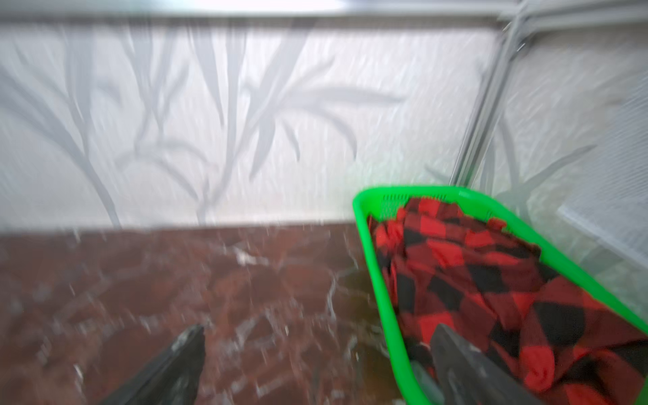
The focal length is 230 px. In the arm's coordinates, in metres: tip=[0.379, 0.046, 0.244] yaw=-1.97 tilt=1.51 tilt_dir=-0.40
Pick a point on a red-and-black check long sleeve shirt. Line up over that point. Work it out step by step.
Red-and-black check long sleeve shirt: at (473, 280)
Going straight down, the gripper lands: below the picture
Gap right in the picture ≈ 0.210 m
Gap up in the picture ≈ 0.160 m
Picture right, in the arm's axes = (cos(yaw), sin(yaw)) = (cos(-1.97), sin(-1.97)) = (-0.389, -0.921)
Picture up, in the arm's axes = (-sin(yaw), cos(yaw)) = (0.921, -0.389)
Move = gap right × picture right + gap up × picture up = 0.210 × (-0.389, -0.921) + 0.160 × (0.921, -0.389) = (0.066, -0.256) m
Goal = tip + move = (0.379, 0.046) + (0.066, -0.256) = (0.445, -0.210) m
Distance to move = √(0.066² + (-0.256)²) = 0.264 m
Lined up to begin with (within 0.02 m)? 0.264 ≥ 0.02, so no
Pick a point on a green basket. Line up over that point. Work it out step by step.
Green basket: at (380, 280)
Going straight down, the gripper lands: below the picture
Gap right in the picture ≈ 0.077 m
Gap up in the picture ≈ 0.142 m
Picture right, in the arm's axes = (cos(yaw), sin(yaw)) = (cos(-1.97), sin(-1.97)) = (-0.389, -0.921)
Picture up, in the arm's axes = (-sin(yaw), cos(yaw)) = (0.921, -0.389)
Move = gap right × picture right + gap up × picture up = 0.077 × (-0.389, -0.921) + 0.142 × (0.921, -0.389) = (0.101, -0.126) m
Goal = tip + move = (0.379, 0.046) + (0.101, -0.126) = (0.480, -0.080) m
Distance to move = √(0.101² + (-0.126)²) = 0.161 m
Lined up to begin with (within 0.02 m)? 0.161 ≥ 0.02, so no
